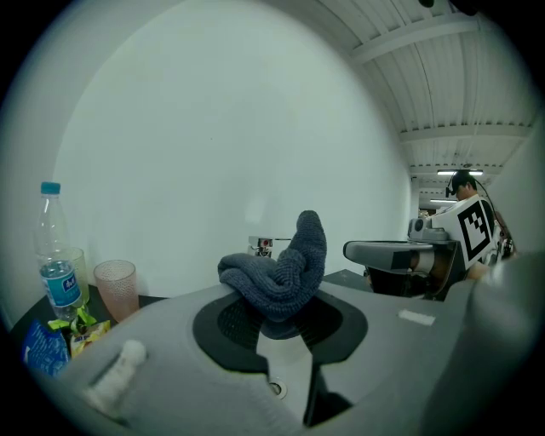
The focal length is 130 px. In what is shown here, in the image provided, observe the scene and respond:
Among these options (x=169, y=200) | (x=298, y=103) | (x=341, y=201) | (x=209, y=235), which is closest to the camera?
(x=169, y=200)

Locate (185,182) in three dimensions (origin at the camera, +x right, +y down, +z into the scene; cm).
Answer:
(-18.3, -7.1, 23.5)

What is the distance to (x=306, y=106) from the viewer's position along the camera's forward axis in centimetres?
38.7

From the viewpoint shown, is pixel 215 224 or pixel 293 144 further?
pixel 293 144

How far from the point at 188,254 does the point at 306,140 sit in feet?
1.58

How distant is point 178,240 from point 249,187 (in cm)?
20.2

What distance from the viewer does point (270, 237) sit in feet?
1.16

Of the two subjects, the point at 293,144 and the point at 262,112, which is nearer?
the point at 262,112

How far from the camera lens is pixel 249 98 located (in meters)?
0.28

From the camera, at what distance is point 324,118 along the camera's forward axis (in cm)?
43.6

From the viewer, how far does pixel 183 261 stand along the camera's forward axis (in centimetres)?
24.1

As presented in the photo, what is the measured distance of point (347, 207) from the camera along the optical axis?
0.54m

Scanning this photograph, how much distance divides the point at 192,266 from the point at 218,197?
0.552 ft

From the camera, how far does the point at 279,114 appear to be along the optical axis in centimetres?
33.9

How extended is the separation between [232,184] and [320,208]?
0.31m

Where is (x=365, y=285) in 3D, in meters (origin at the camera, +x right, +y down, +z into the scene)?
(0.385, 0.288, 0.427)

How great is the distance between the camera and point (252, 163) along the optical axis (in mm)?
311

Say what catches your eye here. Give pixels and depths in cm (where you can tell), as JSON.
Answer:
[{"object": "cloth", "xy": [281, 272]}, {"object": "faucet", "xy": [260, 247], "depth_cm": 24.8}]
